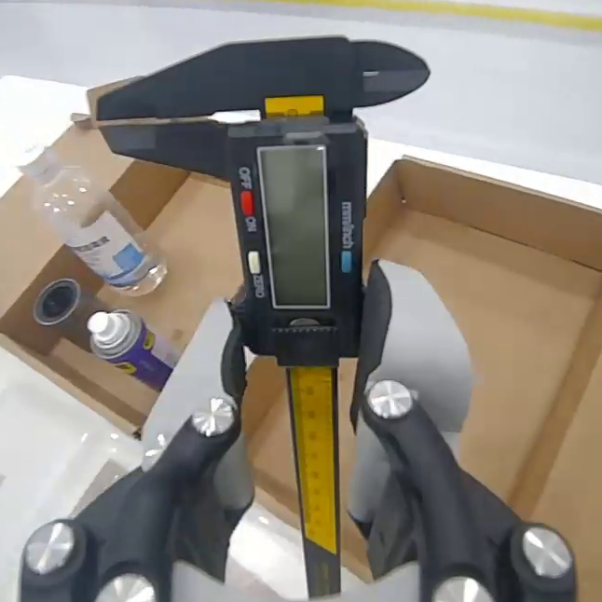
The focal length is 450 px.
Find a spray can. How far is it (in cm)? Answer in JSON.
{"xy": [120, 337], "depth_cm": 34.6}
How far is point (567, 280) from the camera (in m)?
0.389
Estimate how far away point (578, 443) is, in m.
0.272
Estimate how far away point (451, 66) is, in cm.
183.5
